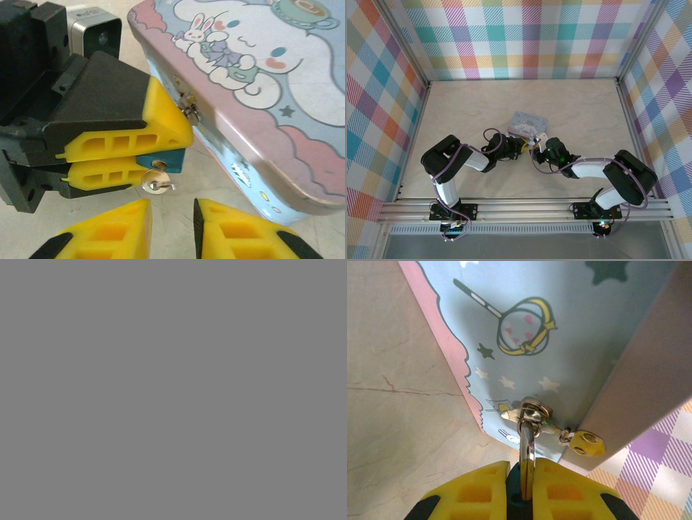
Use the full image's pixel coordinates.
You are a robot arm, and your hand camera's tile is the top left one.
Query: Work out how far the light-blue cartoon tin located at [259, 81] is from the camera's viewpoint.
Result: 99 millimeters
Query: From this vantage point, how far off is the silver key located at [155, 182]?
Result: 122 millimeters
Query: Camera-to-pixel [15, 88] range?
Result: 83 millimeters
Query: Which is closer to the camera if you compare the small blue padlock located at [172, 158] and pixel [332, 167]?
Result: pixel [332, 167]
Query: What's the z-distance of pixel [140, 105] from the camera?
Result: 88 millimeters
